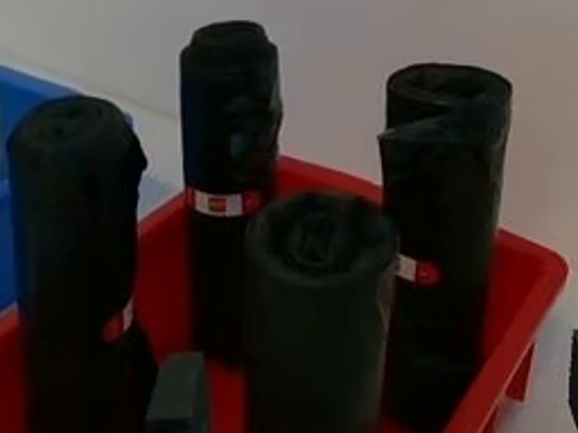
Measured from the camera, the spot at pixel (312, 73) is 55 cm away.
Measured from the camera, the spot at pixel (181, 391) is 16 cm away.
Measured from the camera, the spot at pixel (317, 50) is 53 cm away.
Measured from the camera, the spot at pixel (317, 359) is 24 cm away.
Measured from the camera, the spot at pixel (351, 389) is 25 cm away.
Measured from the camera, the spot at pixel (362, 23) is 51 cm away.
